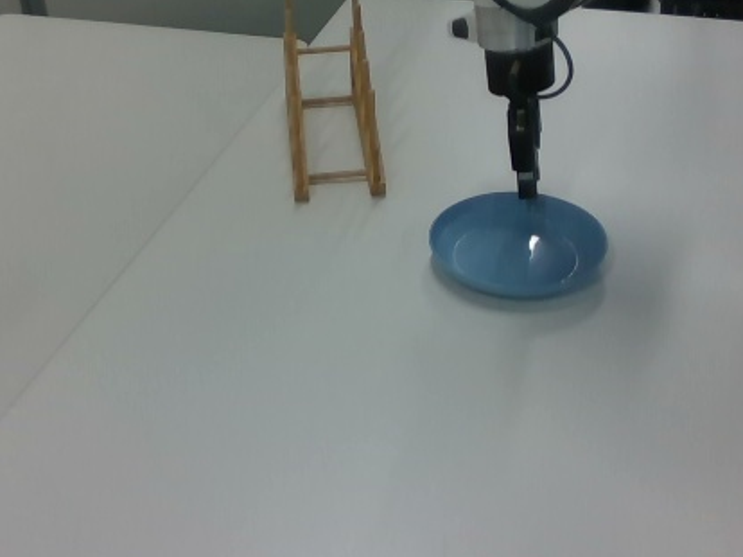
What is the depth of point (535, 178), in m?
1.27
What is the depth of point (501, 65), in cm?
121.0
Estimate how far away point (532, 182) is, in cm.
126.4
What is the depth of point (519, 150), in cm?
122.1
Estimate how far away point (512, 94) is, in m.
1.22
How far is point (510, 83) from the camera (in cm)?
121.3
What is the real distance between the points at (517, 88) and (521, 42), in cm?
5.4
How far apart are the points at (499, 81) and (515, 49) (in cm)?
4.0
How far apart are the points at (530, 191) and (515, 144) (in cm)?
7.7
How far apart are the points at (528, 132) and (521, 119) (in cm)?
2.3
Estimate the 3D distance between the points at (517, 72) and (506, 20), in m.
0.06
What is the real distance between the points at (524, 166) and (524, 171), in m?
0.02
